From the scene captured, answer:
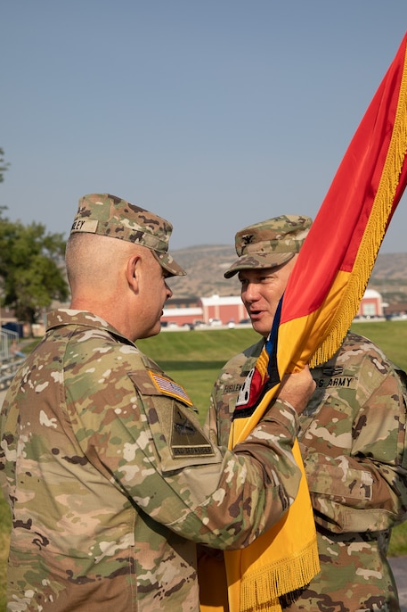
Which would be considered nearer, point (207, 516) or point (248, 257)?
point (207, 516)

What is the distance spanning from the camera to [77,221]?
2.57 meters

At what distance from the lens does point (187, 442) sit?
2.13 metres

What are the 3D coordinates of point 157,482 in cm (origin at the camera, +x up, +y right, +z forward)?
(-55, -14, 207)

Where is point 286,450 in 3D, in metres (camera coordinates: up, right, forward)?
(-0.51, 0.29, 2.36)

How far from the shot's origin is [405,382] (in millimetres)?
3304

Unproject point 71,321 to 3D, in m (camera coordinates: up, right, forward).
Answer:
(-0.06, -0.48, 2.44)

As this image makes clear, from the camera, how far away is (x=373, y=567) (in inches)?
117

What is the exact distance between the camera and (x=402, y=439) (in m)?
2.98

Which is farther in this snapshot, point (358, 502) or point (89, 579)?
point (358, 502)

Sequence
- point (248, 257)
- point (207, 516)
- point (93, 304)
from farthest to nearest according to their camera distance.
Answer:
point (248, 257) → point (93, 304) → point (207, 516)

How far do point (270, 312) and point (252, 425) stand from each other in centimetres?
114

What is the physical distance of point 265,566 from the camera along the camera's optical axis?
103 inches

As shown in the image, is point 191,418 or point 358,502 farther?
point 358,502

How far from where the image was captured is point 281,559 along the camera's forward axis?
260cm

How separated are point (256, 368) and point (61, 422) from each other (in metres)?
0.99

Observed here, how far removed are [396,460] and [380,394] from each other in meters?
0.30

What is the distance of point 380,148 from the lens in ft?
9.08

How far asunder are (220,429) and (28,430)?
1.46 m

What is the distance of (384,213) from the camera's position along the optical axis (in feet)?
9.27

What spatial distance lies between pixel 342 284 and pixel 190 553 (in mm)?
1314

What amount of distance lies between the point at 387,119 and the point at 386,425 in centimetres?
133

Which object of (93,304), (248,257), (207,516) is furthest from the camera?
(248,257)
